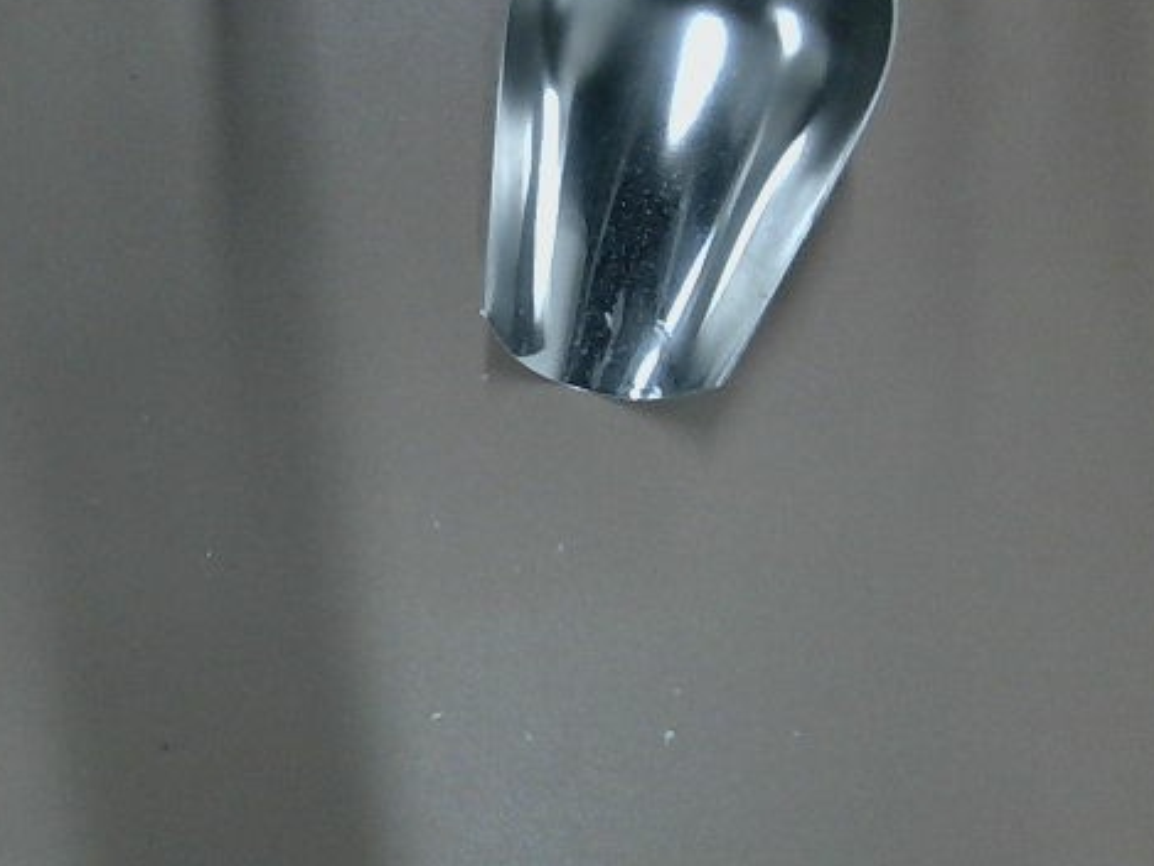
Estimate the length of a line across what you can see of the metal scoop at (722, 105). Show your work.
Real size ≈ 9.4 cm
Edges: (502, 69), (859, 128)
Apparent size = sqrt((859 - 502)^2 + (128 - 69)^2) = 362 px
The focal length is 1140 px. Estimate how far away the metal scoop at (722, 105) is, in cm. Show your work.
Depth = focal length * real size / apparent size = 1140 * 9.4 / 362 = 29.6 cm
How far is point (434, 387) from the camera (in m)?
0.326
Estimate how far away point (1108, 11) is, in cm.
32.0
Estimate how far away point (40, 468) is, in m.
0.327
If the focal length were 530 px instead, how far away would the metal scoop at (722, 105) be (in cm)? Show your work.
Depth = focal length * real size / apparent size = 530 * 9.4 / 362 = 13.8 cm
